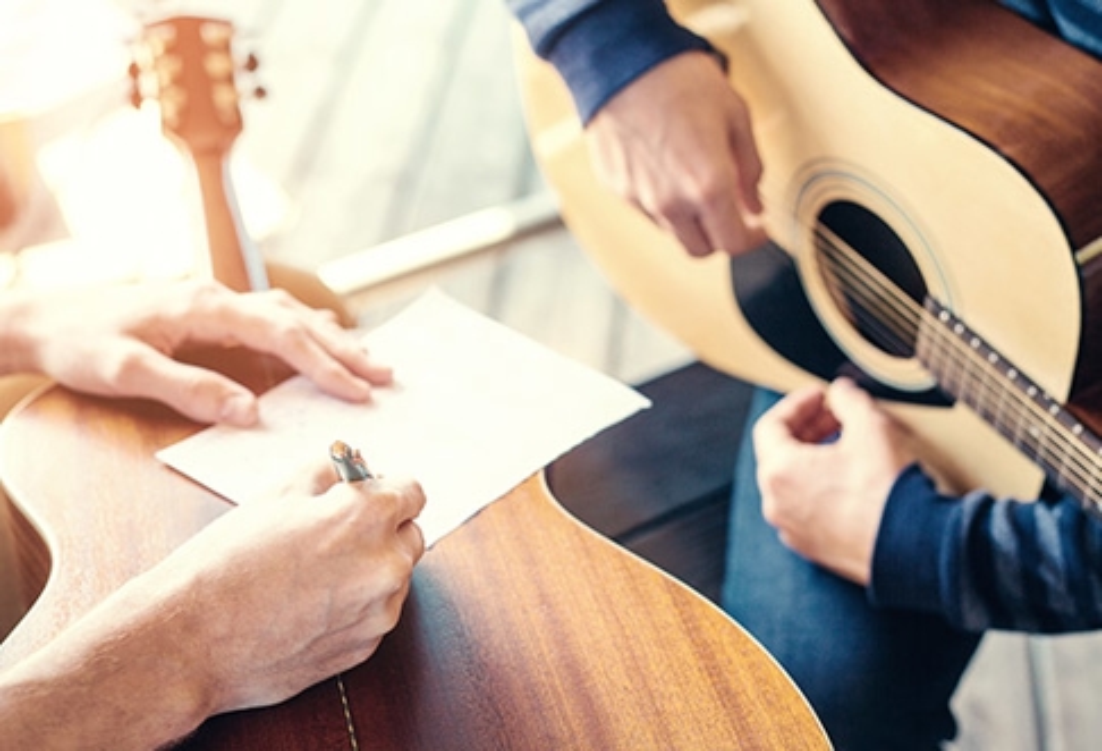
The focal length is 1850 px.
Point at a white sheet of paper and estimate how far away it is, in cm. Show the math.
Location: (425, 418)
Opposite edges: (162, 459), (642, 395)
Size in the image = sqrt((642 - 162)^2 + (459 - 395)^2) = 484 px
Physical size: about 25.2 cm
Depth = focal length * physical size / size in the image = 1850 * 25.2 / 484 = 96.3 cm
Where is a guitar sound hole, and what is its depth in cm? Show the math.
Location: (871, 277)
Opposite edges: (833, 203), (910, 357)
Size in the image = sqrt((910 - 833)^2 + (357 - 203)^2) = 172 px
Physical size: about 10.2 cm
Depth = focal length * physical size / size in the image = 1850 * 10.2 / 172 = 109.7 cm
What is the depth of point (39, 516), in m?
0.909
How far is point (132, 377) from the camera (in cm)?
95.2
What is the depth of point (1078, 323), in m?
0.949
